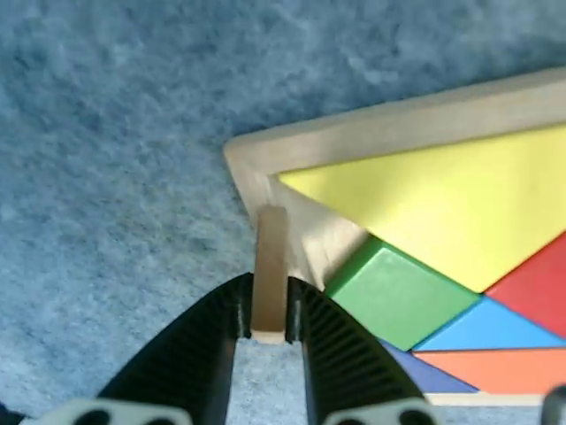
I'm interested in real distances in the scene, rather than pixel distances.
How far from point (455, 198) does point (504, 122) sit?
22 mm

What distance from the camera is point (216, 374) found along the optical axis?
0.279ft

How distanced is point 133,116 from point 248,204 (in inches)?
1.62

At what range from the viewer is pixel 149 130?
11.6cm

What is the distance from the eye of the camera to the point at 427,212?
0.105 meters

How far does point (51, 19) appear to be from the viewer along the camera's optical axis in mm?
101

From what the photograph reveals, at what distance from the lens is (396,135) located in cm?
9.4

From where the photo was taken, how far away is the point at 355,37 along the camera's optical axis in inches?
3.64

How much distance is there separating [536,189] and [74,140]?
0.129 metres

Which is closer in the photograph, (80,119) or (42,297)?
(80,119)

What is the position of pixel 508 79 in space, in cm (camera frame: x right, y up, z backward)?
(4.9, 3.0, -9.1)

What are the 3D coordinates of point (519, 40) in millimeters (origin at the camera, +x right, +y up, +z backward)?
(49, 38, -87)

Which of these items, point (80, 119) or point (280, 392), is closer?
point (80, 119)

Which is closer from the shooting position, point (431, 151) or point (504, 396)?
point (431, 151)

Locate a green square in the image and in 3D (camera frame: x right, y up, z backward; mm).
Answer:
(398, 297), at (33, -26, -124)

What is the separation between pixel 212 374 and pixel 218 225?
5.7 cm

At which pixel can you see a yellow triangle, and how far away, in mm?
(442,208), 103 mm

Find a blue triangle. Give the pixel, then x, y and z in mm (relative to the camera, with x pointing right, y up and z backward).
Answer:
[495, 328], at (63, -36, -124)

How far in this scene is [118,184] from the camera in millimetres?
129

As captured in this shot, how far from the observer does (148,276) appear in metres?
0.153

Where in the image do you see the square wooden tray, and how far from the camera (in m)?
[371, 119], 0.093 m
